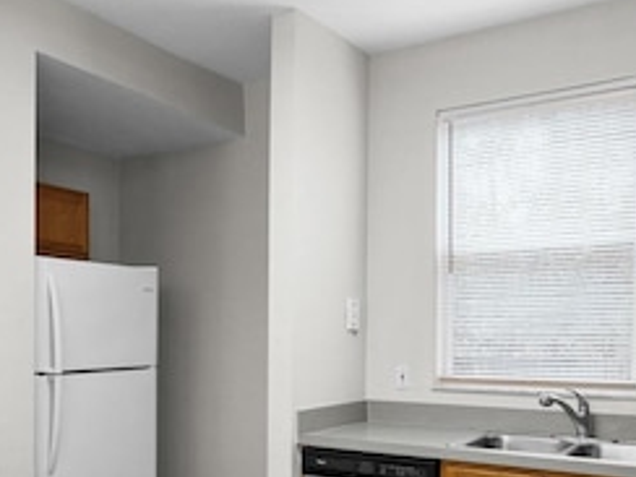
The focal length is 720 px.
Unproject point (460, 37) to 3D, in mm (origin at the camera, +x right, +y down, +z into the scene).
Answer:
(657, -909, 3505)

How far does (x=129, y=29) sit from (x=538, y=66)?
6.09ft

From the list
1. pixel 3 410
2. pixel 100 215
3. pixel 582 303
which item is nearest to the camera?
pixel 3 410

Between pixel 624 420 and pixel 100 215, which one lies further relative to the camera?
pixel 100 215

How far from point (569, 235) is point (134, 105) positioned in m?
2.14

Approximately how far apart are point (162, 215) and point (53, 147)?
0.73m

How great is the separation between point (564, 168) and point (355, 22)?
44.5 inches

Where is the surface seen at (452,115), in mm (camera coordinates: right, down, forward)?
(632, -557, 3516)

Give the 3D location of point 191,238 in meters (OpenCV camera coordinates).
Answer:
(-0.76, 0.02, 4.31)

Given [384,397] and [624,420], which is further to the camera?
[384,397]

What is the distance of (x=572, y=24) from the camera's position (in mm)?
3246

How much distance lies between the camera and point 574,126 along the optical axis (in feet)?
10.6

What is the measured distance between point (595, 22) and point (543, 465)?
189 cm

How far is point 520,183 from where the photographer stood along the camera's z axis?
3331mm

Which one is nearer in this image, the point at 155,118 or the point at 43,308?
the point at 43,308

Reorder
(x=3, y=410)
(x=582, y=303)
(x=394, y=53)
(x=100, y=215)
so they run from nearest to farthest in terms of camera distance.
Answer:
(x=3, y=410), (x=582, y=303), (x=394, y=53), (x=100, y=215)

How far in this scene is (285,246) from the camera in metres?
3.08

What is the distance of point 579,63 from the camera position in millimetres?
3206

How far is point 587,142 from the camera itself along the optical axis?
10.5ft

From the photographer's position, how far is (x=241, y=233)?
13.6ft

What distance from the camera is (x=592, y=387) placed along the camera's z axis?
3018 mm

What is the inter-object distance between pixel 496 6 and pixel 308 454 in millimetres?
2063

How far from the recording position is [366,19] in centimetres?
333
